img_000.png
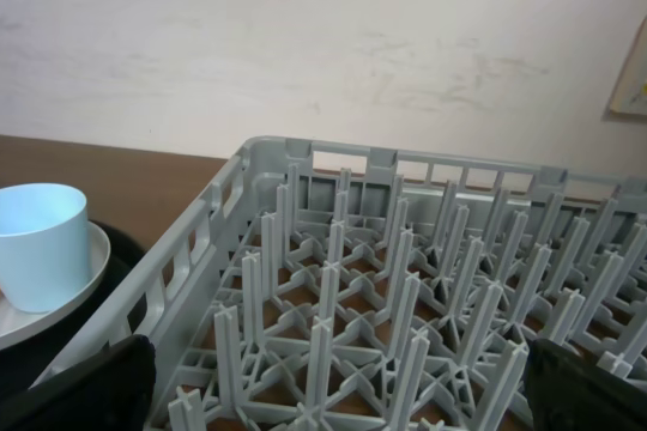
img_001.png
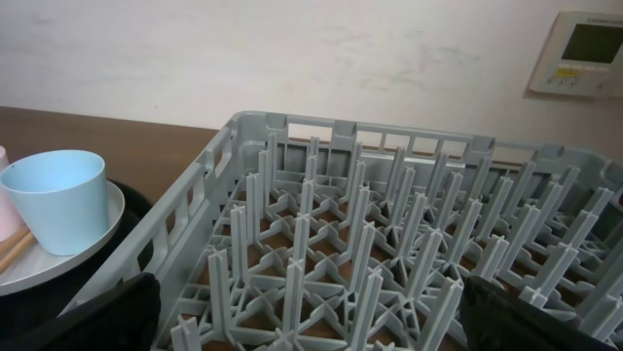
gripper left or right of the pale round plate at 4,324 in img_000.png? right
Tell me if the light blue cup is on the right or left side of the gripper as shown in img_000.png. left
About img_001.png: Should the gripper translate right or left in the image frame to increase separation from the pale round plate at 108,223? right
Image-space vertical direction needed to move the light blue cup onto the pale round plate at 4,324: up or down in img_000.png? down
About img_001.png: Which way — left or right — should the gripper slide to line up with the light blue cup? left
